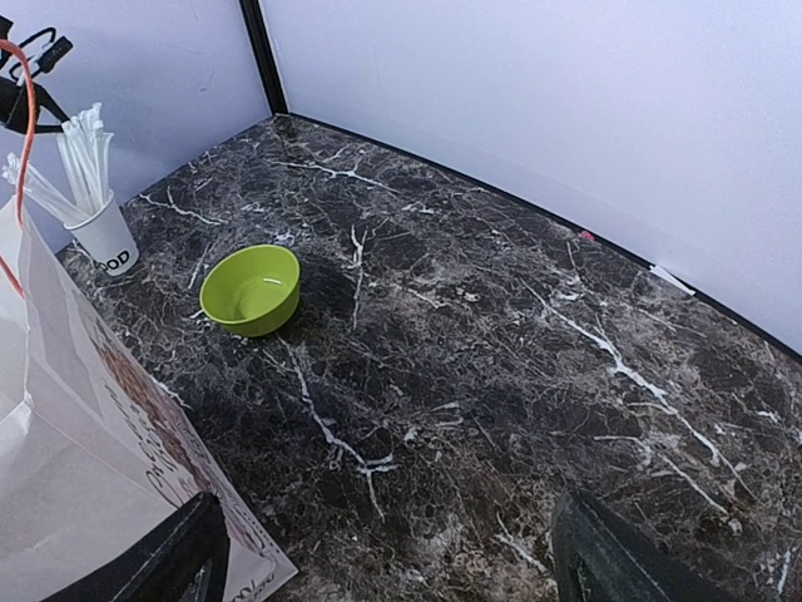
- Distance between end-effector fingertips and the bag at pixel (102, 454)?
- 10.2 cm
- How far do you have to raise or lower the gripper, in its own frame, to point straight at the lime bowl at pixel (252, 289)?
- Down 10.5 cm
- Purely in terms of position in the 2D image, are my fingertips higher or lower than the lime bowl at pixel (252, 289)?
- Lower
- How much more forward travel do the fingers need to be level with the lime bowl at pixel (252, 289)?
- 37.5 cm
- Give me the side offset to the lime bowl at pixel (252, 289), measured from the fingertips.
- Left 16.0 cm
